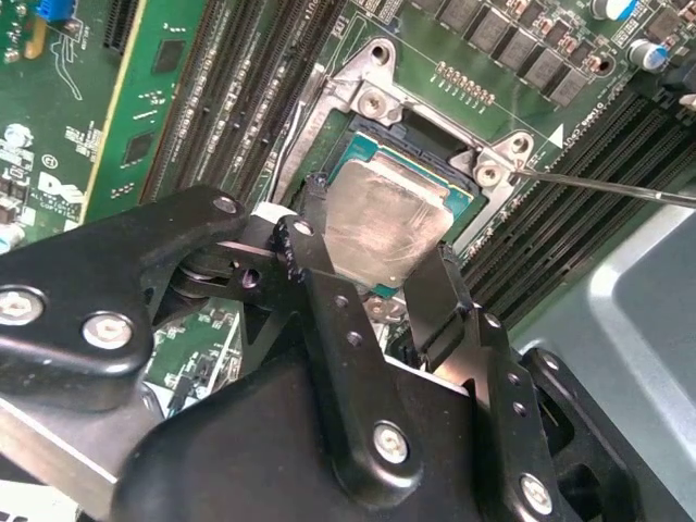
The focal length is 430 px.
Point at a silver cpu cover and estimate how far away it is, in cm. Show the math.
Pixel: (387, 214)
Opposite edges: (327, 194), (428, 250)
Apparent size = sqrt((428 - 327)^2 + (250 - 194)^2) = 115 px
Physical size ≈ 4.0 cm
Depth = focal length * physical size / apparent size = 430 * 4.0 / 115 = 15.0 cm
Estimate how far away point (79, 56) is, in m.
0.131
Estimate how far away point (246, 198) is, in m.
0.157
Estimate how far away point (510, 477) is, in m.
0.067
